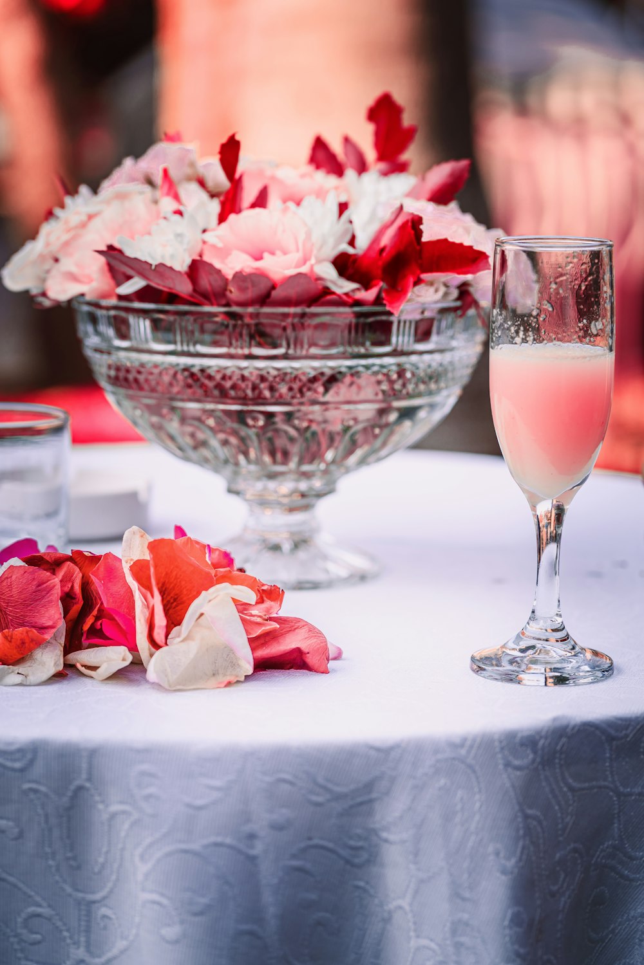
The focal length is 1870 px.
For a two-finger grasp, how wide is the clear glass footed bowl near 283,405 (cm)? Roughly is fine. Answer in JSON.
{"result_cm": 18}
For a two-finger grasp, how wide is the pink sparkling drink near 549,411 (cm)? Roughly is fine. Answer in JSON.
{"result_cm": 5}
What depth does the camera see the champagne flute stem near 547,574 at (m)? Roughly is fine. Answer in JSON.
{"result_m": 0.86}
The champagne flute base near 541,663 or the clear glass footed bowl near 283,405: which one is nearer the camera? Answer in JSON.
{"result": "champagne flute base"}
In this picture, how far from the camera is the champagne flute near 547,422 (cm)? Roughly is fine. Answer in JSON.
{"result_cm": 84}
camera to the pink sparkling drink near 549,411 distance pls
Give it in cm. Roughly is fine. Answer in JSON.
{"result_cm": 84}
